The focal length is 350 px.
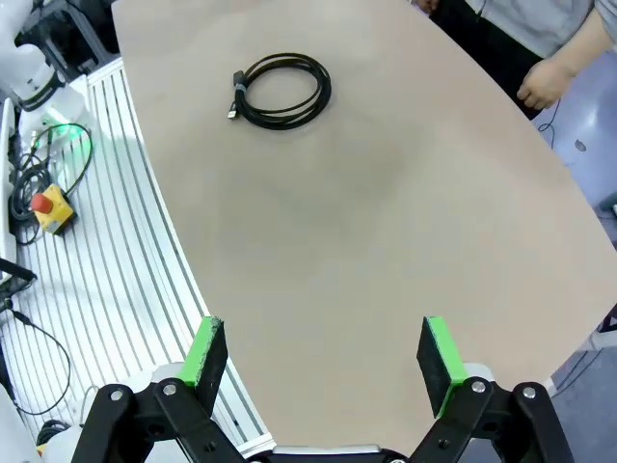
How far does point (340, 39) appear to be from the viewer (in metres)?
0.570

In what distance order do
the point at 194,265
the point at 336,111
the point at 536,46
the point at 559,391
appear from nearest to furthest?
the point at 194,265
the point at 336,111
the point at 536,46
the point at 559,391

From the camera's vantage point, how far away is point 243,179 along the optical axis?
0.483 metres

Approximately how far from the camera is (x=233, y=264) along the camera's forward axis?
44.5cm

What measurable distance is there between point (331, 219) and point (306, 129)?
0.149 metres

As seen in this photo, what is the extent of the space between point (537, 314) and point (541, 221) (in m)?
0.142

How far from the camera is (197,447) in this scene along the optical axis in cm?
7.6

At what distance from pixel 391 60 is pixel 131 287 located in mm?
626

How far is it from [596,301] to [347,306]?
39.5 cm

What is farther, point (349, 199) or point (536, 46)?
point (536, 46)

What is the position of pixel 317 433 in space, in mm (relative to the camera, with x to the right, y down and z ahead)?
(9, 230, 377)

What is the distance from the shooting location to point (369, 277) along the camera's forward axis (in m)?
0.434

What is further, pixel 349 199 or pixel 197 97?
pixel 197 97

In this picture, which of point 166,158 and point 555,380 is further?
point 555,380

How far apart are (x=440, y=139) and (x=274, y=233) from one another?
28.6cm

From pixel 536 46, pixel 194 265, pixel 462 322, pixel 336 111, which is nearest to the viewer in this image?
pixel 462 322

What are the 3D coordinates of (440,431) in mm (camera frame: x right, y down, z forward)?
(35, 51, 80)

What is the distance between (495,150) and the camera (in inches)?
19.13

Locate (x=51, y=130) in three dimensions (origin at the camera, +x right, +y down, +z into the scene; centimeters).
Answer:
(-63.6, -27.1, 66.5)

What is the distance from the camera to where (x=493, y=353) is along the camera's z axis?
1.297 feet

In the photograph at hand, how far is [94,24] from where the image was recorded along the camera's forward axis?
144.6 centimetres

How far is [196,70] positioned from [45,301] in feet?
1.852

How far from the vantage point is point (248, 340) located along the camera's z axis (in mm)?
416
